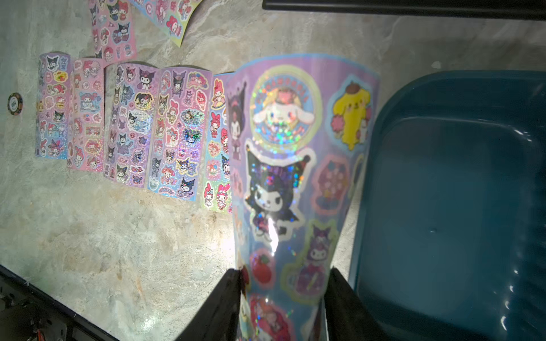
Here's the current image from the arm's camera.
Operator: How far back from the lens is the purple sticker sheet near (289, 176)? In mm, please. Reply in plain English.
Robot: The distance between the lens and the purple sticker sheet near (289, 176) is 66 mm.
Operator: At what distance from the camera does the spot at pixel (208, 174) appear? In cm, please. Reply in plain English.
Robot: The spot at pixel (208, 174) has a depth from the camera of 25.8 cm.
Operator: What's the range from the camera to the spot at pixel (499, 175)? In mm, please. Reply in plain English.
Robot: The range from the camera to the spot at pixel (499, 175) is 173 mm.
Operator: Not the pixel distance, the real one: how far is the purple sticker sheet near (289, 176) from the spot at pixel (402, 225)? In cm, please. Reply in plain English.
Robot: The spot at pixel (402, 225) lies at a distance from the purple sticker sheet near (289, 176) of about 18.9 cm.
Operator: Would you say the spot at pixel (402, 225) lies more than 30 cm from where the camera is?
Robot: No
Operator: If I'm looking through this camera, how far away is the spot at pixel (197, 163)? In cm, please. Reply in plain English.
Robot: The estimated depth of the spot at pixel (197, 163) from the camera is 26.1 cm.
